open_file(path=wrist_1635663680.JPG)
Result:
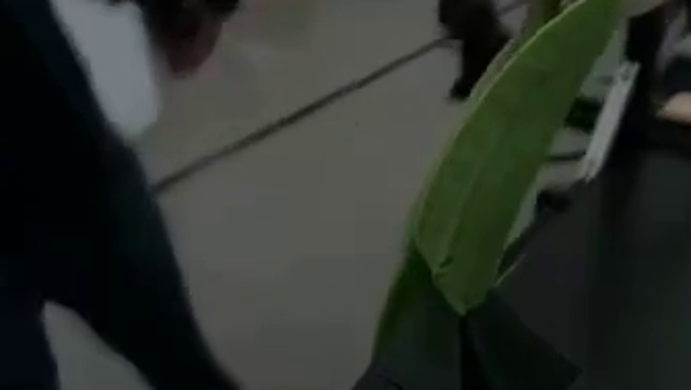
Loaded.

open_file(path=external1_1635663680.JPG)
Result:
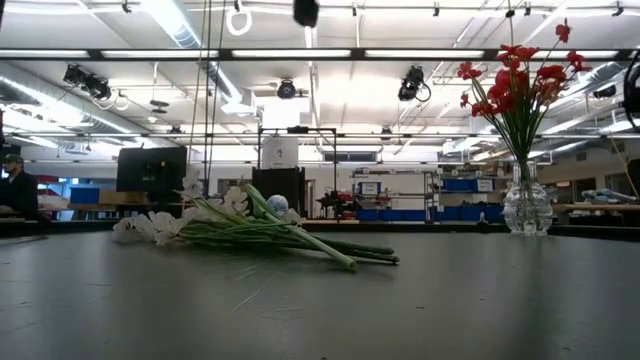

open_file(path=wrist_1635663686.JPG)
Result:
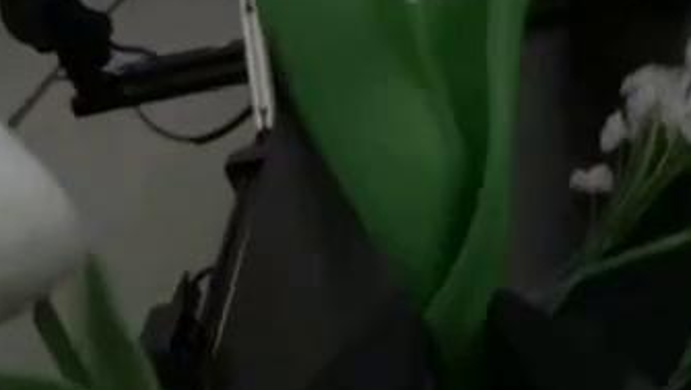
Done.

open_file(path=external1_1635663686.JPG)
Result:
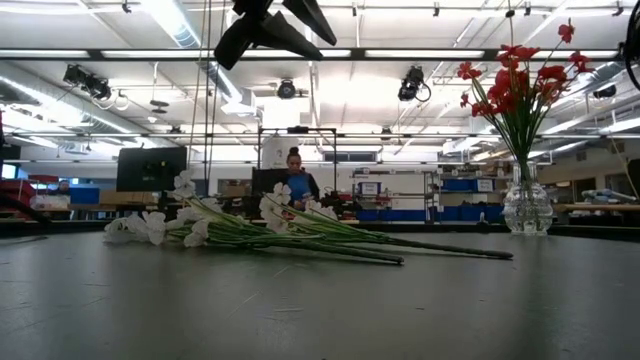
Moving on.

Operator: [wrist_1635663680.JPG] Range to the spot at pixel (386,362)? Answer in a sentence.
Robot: It's about 0.08 meters away.
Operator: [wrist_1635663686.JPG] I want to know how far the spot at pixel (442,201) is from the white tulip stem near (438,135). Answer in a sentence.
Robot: It comes to 0.01 meters.
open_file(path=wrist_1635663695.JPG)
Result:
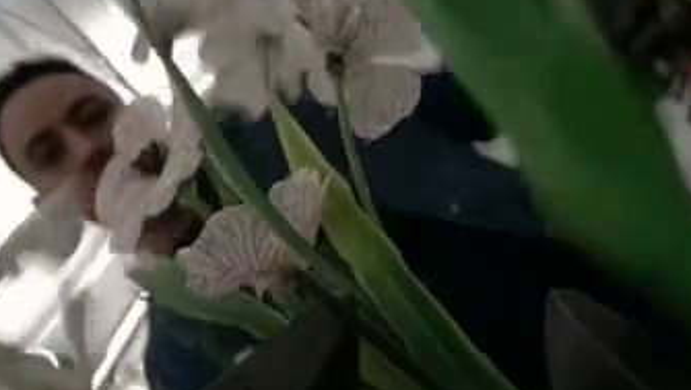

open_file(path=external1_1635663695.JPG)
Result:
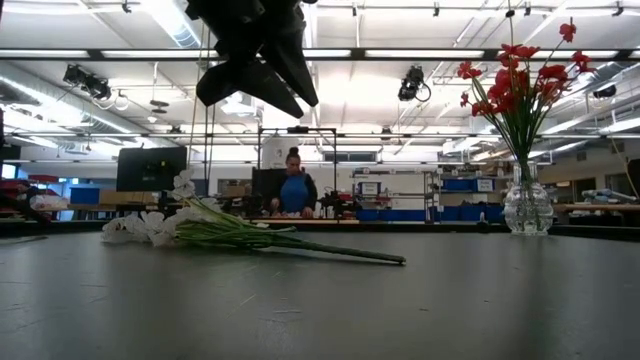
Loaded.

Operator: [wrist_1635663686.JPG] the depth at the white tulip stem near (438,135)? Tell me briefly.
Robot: 0.11 meters, roughly.
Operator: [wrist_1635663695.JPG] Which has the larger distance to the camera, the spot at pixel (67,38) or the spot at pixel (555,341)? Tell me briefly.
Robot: The spot at pixel (67,38), by depth.
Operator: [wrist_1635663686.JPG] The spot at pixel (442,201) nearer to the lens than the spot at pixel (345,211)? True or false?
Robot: True.
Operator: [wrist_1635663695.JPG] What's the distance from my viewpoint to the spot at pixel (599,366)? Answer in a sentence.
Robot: I'd estimate 0.08 meters.
